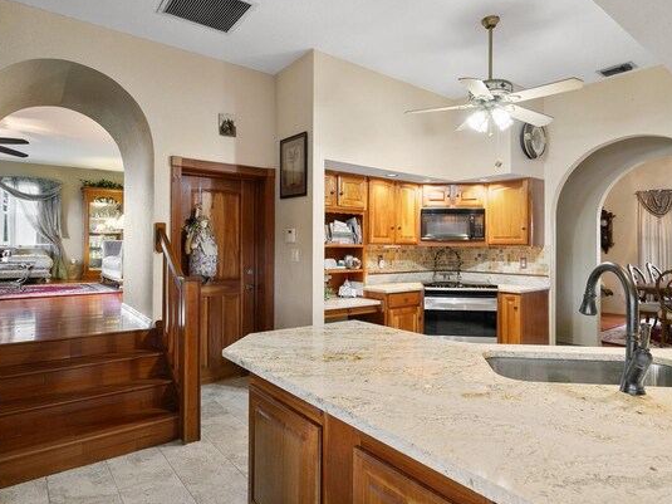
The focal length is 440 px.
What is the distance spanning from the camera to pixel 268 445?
178cm

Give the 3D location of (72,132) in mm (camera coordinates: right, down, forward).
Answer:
(-4299, -1947, 7295)

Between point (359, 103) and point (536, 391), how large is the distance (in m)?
3.65

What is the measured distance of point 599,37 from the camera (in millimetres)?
3761

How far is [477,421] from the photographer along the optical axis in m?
1.13

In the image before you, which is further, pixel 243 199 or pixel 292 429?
pixel 243 199

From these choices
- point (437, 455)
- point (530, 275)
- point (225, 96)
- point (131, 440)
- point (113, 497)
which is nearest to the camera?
point (437, 455)

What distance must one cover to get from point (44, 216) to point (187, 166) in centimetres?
776

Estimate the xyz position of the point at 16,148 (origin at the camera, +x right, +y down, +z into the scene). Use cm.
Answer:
(-618, -200, 869)

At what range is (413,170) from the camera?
194 inches

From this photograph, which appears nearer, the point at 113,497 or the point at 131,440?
the point at 113,497

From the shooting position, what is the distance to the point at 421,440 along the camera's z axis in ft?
3.38

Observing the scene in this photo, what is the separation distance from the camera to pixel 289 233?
14.4 feet

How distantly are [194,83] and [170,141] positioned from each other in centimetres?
63

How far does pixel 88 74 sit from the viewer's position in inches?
148

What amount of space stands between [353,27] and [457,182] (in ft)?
8.21

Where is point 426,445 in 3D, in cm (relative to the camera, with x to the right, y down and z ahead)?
(21, 44, 100)

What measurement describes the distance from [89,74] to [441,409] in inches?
156

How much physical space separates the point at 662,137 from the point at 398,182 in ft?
9.46

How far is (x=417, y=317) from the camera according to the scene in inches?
196

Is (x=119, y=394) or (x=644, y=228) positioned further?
(x=644, y=228)

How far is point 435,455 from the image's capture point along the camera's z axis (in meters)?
0.96

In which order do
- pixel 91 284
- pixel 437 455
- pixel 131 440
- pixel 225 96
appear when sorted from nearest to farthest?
1. pixel 437 455
2. pixel 131 440
3. pixel 225 96
4. pixel 91 284
